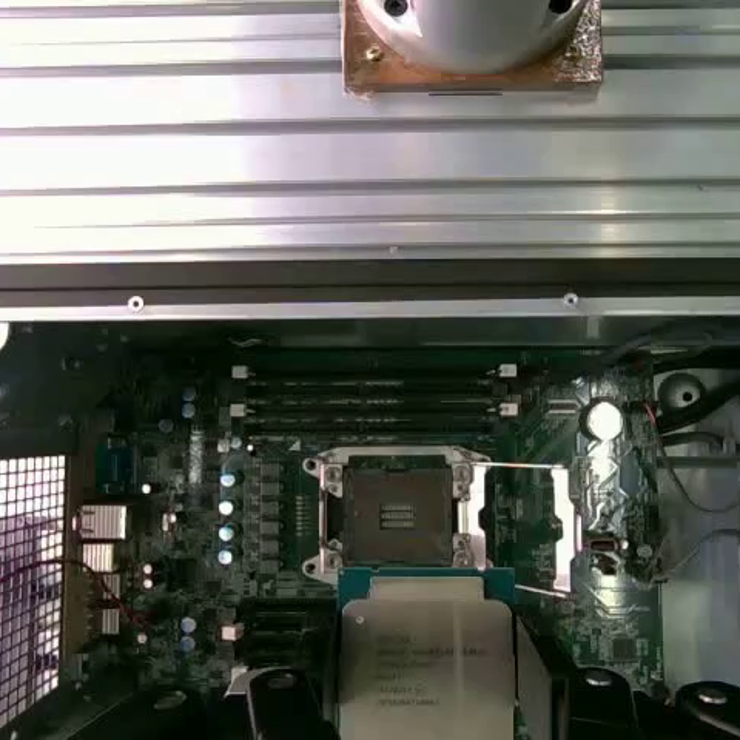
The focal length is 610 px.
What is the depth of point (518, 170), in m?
0.371
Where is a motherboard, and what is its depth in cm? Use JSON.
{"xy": [252, 461], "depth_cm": 33.5}
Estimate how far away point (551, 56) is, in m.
0.363
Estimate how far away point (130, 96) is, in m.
0.375
